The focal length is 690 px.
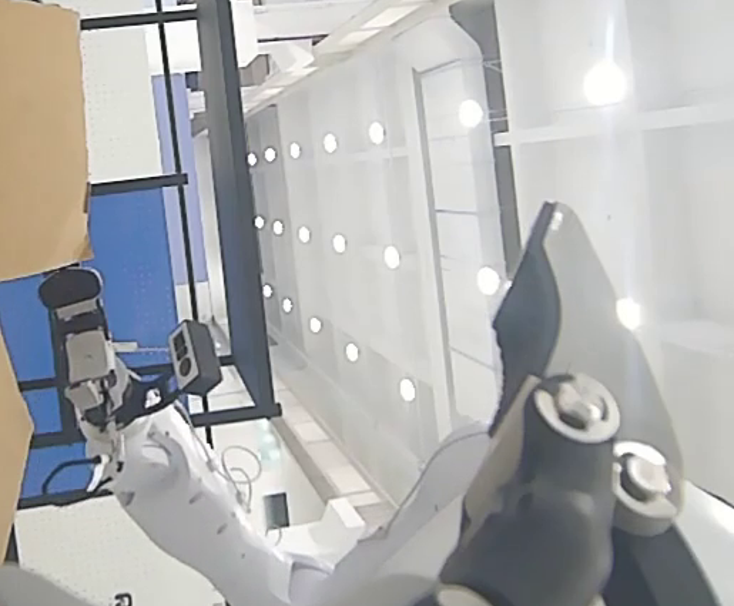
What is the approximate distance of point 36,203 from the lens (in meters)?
0.52

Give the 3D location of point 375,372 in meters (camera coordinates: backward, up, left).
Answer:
(-6.539, -0.619, -0.060)

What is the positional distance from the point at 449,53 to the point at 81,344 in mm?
5317

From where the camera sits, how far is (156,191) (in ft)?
10.30

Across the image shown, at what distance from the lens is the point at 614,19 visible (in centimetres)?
438.5

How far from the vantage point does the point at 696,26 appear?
4.07m

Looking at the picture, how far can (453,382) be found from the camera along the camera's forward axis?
5.81m

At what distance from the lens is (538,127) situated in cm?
486.2

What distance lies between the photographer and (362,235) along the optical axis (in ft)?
21.14

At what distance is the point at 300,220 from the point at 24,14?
6.28 meters

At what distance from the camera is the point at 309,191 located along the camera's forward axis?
669.0 cm

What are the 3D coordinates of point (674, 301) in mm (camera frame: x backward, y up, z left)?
(-4457, 32, -1757)

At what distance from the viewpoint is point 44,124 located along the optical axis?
52.3 centimetres

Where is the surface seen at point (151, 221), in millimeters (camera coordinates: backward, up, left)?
(-3159, 372, 1015)

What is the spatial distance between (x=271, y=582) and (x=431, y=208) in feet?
16.79
